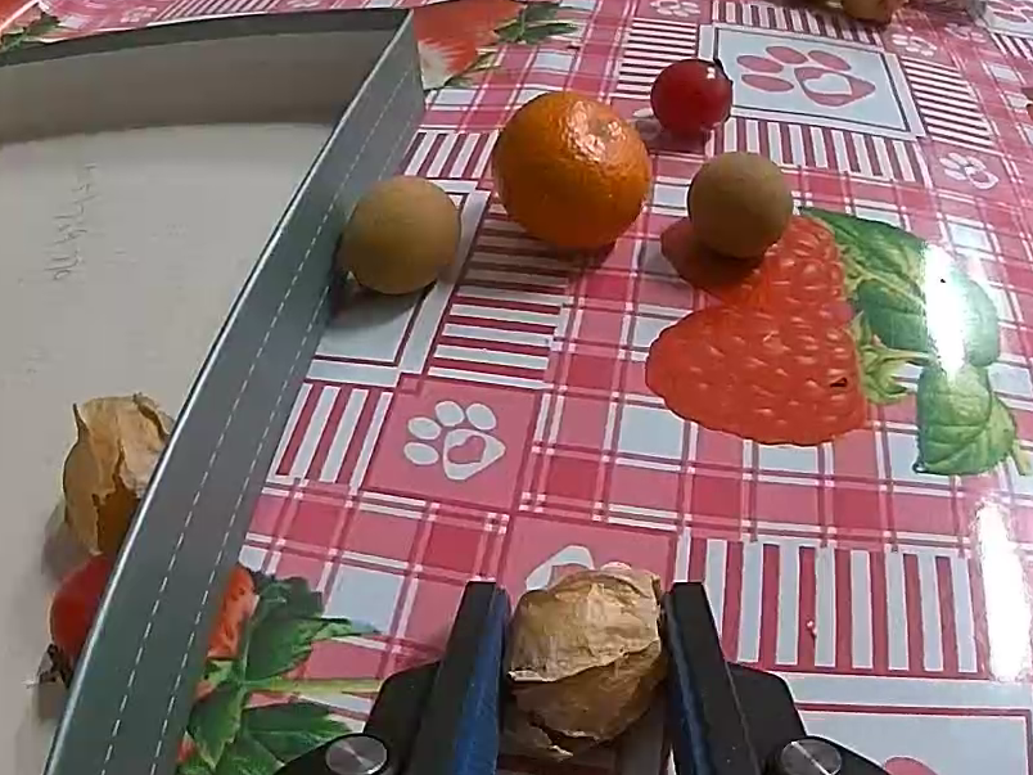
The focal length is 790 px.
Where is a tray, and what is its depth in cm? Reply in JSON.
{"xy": [117, 212], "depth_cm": 19.6}
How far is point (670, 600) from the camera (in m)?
0.110
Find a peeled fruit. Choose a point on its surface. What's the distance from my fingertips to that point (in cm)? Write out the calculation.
Where the fingertips would meet: pixel (584, 612), depth ≈ 13.1 cm
Peeled fruit: pixel (402, 230), depth ≈ 16.4 cm
Forward = object depth - fingertip depth = 16.4 - 13.1 = 3.3 cm
Right of the fingertips ≈ -3.9 cm
Down from the fingertips ≈ -7.2 cm
Straight-line distance = sqrt(forward^2 + right^2 + down^2) = sqrt(3.3^2 + (-3.9)^2 + (-7.2)^2) = 8.8 cm
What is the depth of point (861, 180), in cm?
21.1
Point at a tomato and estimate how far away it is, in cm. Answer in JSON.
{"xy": [689, 97], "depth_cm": 21.1}
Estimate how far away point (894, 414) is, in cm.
15.9
